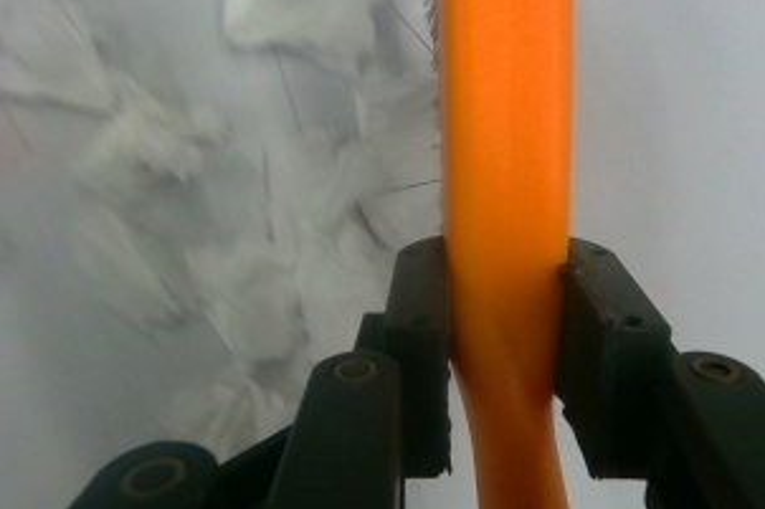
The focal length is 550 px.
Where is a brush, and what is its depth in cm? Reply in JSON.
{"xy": [500, 11], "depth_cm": 8.4}
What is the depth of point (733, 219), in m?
0.226
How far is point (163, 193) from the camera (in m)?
0.184
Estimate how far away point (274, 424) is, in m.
0.190
